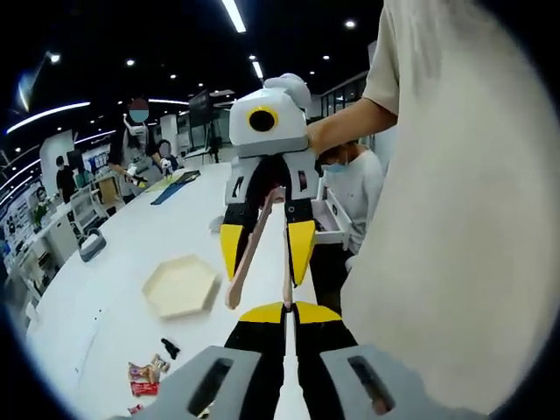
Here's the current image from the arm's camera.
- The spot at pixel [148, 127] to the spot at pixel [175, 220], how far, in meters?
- 1.122 m
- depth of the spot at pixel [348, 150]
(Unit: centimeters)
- 75.0 cm
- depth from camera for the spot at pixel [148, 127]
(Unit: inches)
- 44.3 in
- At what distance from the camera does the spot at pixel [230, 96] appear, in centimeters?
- 488.0 cm
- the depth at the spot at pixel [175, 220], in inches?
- 28.1 in
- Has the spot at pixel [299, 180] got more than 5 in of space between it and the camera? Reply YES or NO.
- YES
